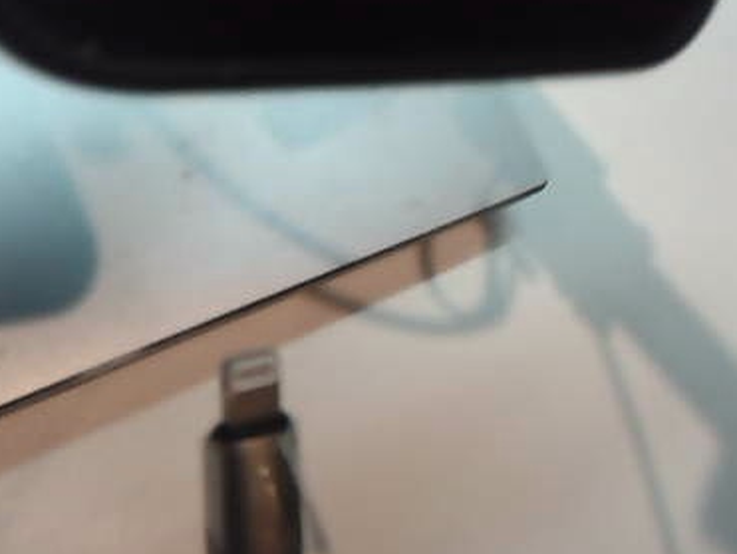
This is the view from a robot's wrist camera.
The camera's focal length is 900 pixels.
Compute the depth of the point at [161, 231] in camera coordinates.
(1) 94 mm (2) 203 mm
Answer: (2)
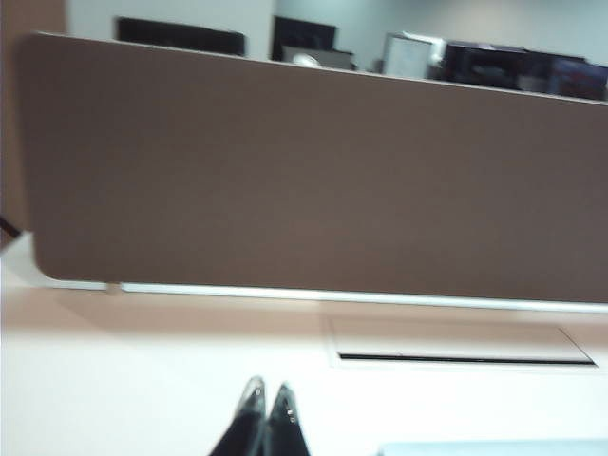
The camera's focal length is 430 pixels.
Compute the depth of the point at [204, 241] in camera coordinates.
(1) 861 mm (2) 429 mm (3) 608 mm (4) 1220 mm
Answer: (3)
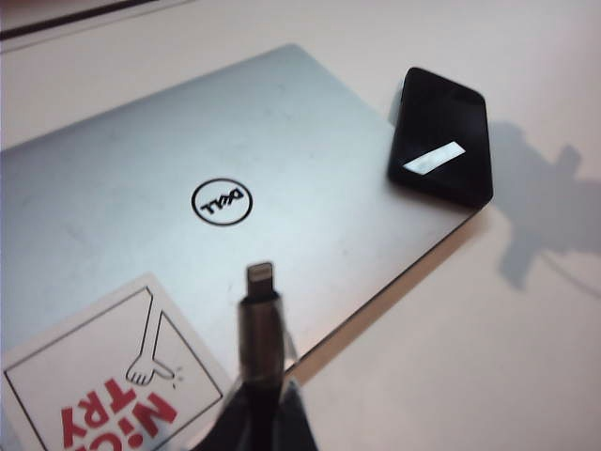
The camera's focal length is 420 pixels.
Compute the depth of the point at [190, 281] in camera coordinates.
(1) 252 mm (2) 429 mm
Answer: (1)
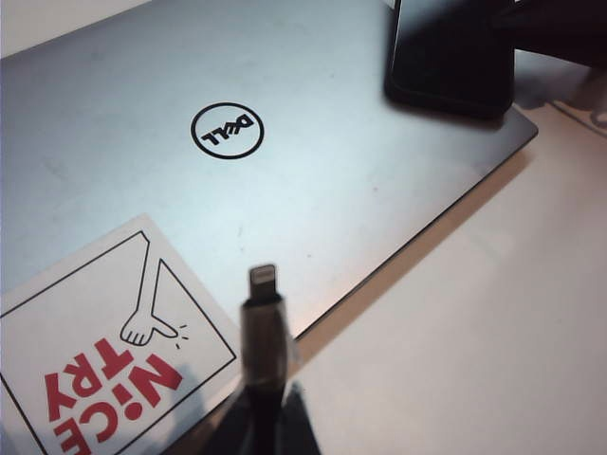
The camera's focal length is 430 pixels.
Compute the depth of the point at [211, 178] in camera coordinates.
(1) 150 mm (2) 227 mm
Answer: (2)
